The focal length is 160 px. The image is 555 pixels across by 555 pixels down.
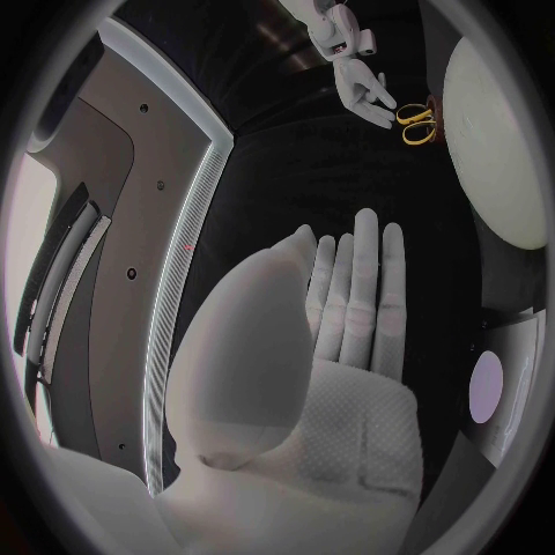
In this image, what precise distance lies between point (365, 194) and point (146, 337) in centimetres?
179.3

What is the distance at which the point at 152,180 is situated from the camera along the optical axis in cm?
91.4

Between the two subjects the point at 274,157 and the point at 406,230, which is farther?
the point at 274,157

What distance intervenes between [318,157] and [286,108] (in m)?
0.586

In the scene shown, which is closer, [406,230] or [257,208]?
[406,230]

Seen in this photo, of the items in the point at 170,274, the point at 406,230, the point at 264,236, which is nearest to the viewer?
the point at 406,230

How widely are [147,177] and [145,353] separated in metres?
1.207

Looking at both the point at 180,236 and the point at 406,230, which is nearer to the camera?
the point at 406,230

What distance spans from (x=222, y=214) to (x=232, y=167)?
0.419 m

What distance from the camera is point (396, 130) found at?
21.91 inches

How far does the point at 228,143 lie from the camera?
1.345 metres

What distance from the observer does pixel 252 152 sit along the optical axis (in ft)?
3.807

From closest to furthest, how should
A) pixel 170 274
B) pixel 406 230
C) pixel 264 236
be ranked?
pixel 406 230 → pixel 264 236 → pixel 170 274

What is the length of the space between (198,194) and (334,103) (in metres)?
1.237

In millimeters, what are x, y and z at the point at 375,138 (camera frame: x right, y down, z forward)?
(502, -576, 619)

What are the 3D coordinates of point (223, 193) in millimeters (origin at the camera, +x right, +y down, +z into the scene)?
(-477, -565, 1244)

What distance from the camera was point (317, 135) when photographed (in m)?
0.820

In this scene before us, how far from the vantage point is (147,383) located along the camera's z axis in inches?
41.18

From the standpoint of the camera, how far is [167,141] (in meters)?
0.915

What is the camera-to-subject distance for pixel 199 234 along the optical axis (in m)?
1.311

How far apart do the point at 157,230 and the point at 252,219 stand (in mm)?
825

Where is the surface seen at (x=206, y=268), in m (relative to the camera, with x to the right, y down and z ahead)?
(-0.550, -0.042, 1.120)

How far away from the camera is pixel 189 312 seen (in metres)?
1.145
